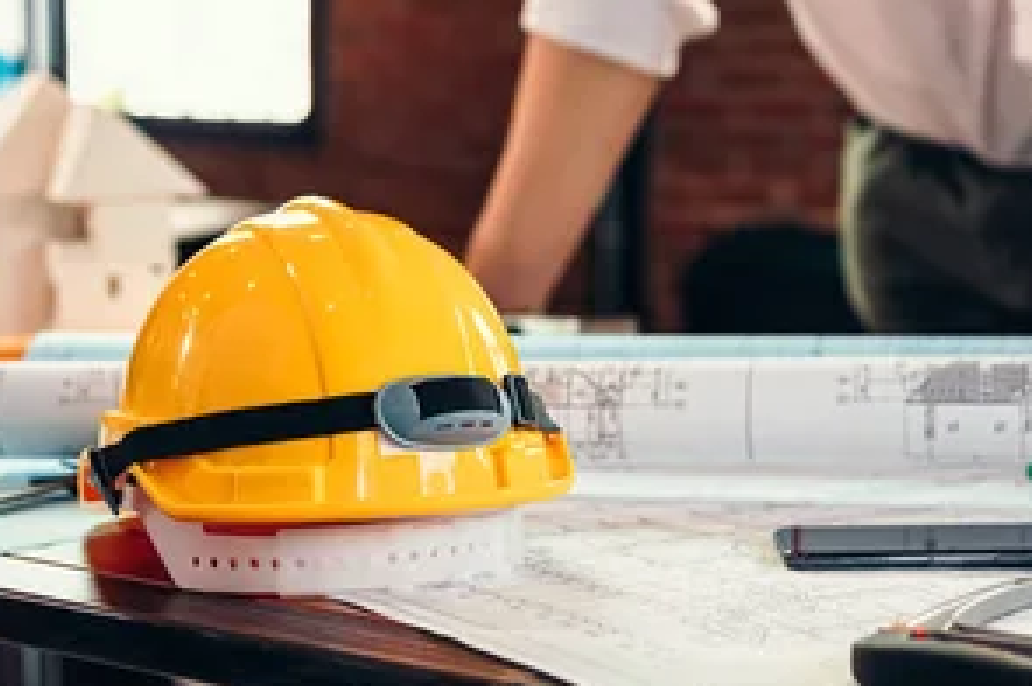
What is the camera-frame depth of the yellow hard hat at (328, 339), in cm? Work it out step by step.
Edge pixels: (86, 458), (572, 458)
Actual size parallel to the image plane ≈ 22.2 cm
Size in the image = 572 - 86 = 486 px
Focal length ≈ 2310 px
Depth = focal length * actual size / size in the image = 2310 * 22.2 / 486 = 105.5 cm
